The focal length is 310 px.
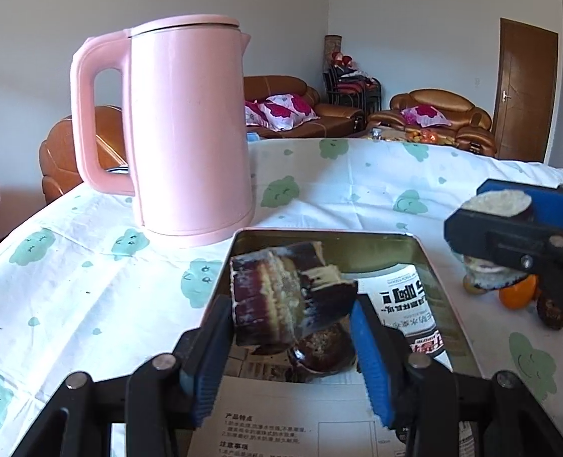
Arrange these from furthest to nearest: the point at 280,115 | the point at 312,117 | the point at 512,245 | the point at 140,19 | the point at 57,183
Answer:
the point at 312,117 > the point at 280,115 > the point at 140,19 > the point at 57,183 > the point at 512,245

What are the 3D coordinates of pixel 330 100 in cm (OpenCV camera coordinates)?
(66.7, -175.9, 392.8)

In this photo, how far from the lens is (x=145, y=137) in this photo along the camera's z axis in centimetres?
26.4

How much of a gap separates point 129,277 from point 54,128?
151.5 cm

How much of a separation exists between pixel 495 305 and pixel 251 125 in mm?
2294

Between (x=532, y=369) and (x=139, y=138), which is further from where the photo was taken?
(x=139, y=138)

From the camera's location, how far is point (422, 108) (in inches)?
123.76

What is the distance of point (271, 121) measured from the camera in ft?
8.278

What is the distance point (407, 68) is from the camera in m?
3.613

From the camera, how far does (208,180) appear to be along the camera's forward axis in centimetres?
29.5

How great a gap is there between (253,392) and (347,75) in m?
4.302

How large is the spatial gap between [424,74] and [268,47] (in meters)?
2.153

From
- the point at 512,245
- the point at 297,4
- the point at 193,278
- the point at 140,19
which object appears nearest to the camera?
the point at 512,245

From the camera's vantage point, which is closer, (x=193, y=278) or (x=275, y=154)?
(x=193, y=278)

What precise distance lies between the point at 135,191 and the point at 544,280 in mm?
332

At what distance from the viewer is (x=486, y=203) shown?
0.105m

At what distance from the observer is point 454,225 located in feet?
0.350

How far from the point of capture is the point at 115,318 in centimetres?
21.2

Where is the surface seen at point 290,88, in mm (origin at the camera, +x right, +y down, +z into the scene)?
(88, -1593, 3244)

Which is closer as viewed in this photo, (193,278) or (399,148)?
(193,278)

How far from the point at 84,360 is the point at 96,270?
113 mm

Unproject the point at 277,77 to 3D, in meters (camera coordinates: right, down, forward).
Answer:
(-0.056, -1.697, 3.161)

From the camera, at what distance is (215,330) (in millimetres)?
92
